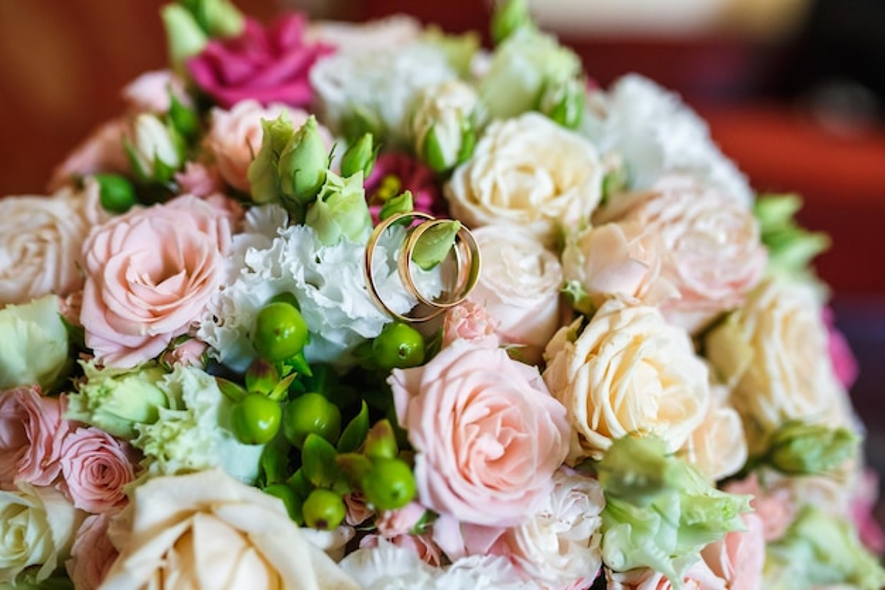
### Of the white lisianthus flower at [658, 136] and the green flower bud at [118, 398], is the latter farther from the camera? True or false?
false

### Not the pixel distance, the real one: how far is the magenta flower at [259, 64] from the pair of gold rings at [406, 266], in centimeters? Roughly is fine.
10 cm

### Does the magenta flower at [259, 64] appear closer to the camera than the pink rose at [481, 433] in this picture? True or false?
false

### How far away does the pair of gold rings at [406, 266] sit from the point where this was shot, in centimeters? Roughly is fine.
28 cm

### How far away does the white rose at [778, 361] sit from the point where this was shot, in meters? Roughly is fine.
0.33 m

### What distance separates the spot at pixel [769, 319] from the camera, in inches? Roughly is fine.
13 in

